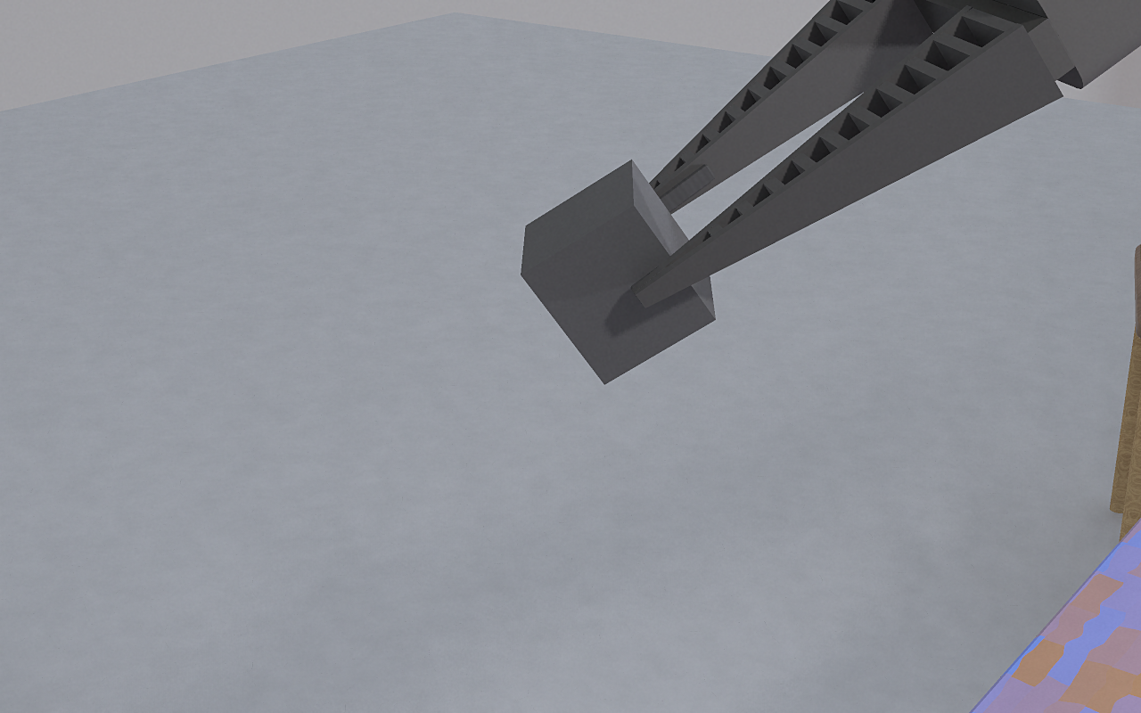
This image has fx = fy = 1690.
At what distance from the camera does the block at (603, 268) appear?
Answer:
roughly 0.37m
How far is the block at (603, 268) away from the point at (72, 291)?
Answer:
roughly 3.55m
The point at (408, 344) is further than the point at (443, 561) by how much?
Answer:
roughly 0.86m
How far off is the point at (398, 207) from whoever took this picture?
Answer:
roughly 4.39m
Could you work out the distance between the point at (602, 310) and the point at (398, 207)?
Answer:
roughly 4.05m
